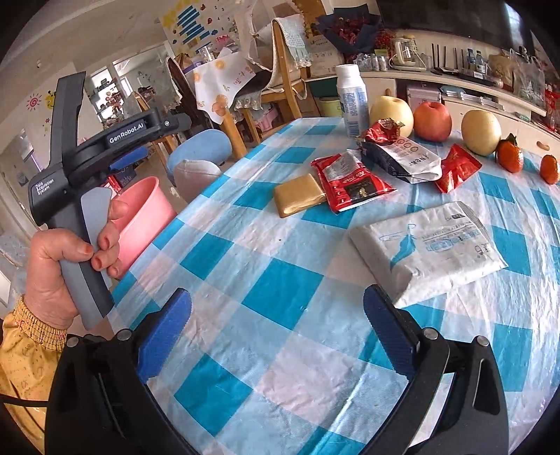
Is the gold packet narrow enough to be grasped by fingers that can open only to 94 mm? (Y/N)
Y.
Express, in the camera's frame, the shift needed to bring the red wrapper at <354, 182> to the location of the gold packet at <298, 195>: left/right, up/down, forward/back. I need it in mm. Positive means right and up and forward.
-64, -14, 21
